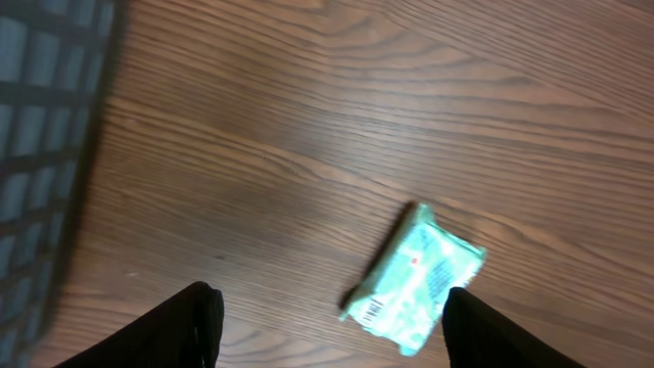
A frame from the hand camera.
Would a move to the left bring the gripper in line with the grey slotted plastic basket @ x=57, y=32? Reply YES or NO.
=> YES
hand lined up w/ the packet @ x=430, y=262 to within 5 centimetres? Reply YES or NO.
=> NO
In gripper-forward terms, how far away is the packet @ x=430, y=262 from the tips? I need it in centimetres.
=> 14.4
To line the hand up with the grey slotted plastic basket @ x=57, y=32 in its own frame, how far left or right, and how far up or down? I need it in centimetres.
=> 13.6 to the left, then 6.8 up
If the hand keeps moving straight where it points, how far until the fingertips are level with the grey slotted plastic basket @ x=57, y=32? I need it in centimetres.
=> 11.2
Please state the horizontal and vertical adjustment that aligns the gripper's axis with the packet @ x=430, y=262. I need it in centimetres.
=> 8.4 to the right, then 10.3 down
